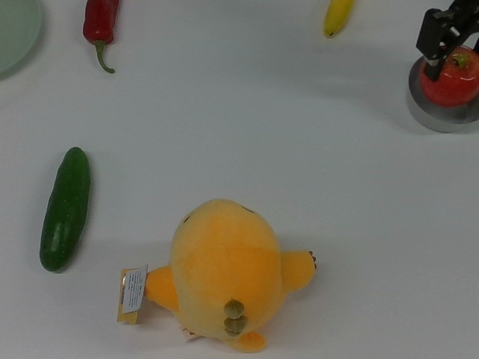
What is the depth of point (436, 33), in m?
0.782
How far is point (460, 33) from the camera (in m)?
0.799
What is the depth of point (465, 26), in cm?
79.4
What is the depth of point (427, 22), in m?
0.792
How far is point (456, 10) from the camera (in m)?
0.785
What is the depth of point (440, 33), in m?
0.784
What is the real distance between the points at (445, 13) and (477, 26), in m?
0.045
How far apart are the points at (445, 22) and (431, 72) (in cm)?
8.9
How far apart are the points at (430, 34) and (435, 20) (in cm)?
2.0
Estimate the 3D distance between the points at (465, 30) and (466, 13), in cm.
2.3
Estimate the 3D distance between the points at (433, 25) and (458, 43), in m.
0.047
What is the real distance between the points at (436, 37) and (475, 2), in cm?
5.7
